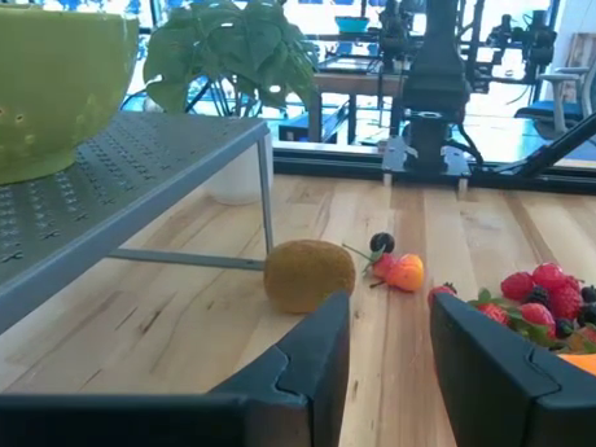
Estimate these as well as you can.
Q: Distance of the red strawberry located at (516, 285) from the gripper fingertips? Tell me briefly.
A: Measured at the fingertips, my distance to the red strawberry located at (516, 285) is 10.7 inches.
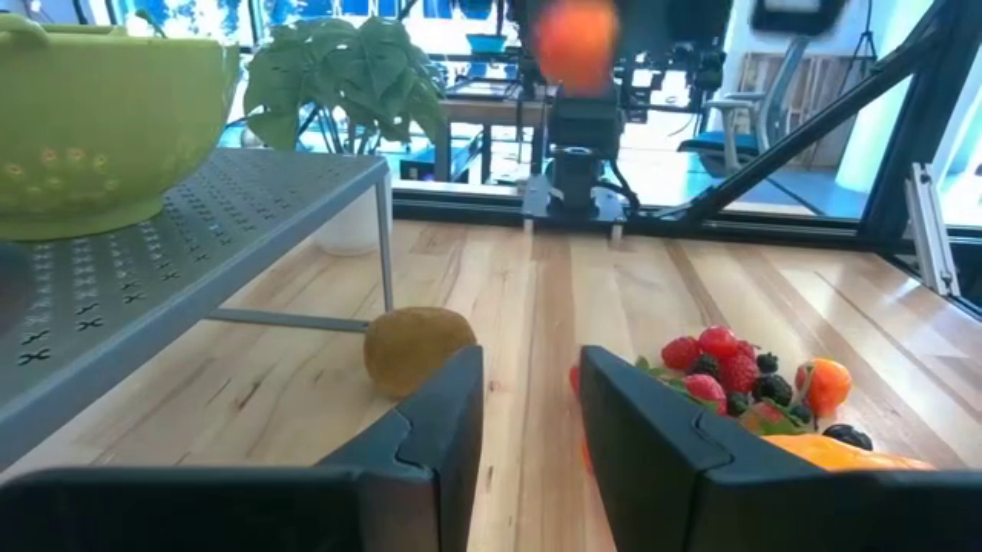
Q: Distance of the red strawberry located at (680, 353) from the gripper fingertips? Tell me briefly.
A: Measured at the fingertips, my distance to the red strawberry located at (680, 353) is 10.7 inches.
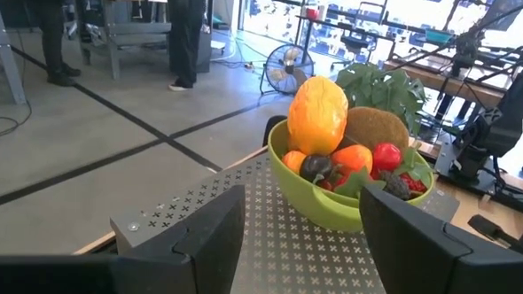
Q: Distance of the bowl located at (330, 208) from the gripper fingertips? Tell me briefly.
A: Measured at the fingertips, my distance to the bowl located at (330, 208) is 3.7 inches.
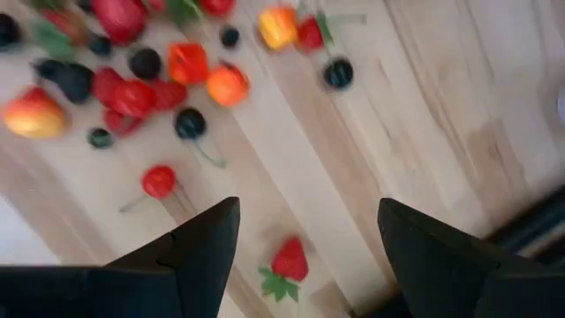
Q: Distance of the red strawberry located at (171, 91) from the gripper fingertips? Tell me briefly.
A: Measured at the fingertips, my distance to the red strawberry located at (171, 91) is 5.8 inches.
